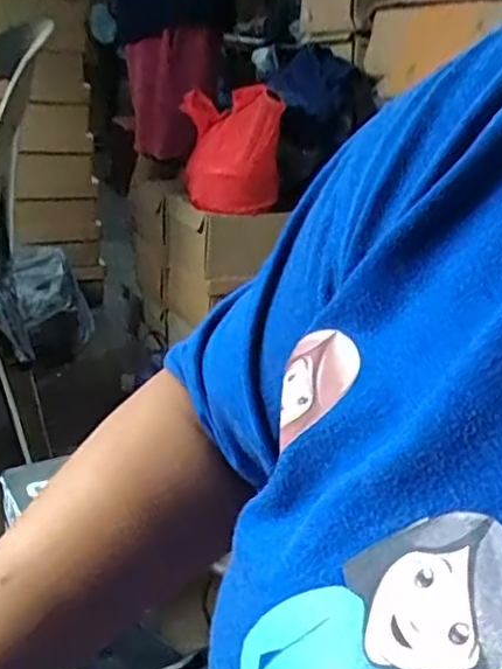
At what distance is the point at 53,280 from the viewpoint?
5.451 feet

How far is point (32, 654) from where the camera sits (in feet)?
0.878

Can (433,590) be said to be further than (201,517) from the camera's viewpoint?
No

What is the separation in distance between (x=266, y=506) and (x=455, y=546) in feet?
0.209

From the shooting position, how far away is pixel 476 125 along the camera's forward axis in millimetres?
203

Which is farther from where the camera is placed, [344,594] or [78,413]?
[78,413]

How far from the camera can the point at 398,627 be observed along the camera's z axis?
15.8cm

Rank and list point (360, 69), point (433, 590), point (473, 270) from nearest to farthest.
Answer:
point (433, 590)
point (473, 270)
point (360, 69)

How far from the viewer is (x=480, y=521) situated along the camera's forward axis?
0.164 m

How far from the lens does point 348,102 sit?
1242 millimetres

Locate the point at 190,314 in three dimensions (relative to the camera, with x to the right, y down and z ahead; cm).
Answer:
(-9.8, -3.2, 112.9)

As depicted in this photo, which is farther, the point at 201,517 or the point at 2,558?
the point at 201,517

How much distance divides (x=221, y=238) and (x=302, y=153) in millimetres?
206

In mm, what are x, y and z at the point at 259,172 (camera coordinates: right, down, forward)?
(14, -253, 1103)

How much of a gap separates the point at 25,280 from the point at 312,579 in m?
1.551

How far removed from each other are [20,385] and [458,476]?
98.9 centimetres

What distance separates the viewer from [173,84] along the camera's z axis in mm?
1511

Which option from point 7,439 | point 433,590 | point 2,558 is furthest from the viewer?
point 7,439

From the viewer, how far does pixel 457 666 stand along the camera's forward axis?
0.148 meters

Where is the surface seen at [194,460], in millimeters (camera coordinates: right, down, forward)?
(-27, 61, 331)

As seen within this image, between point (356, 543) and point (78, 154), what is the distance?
195.3cm

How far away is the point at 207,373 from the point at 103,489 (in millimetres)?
72

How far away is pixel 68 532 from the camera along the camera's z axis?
0.294 m
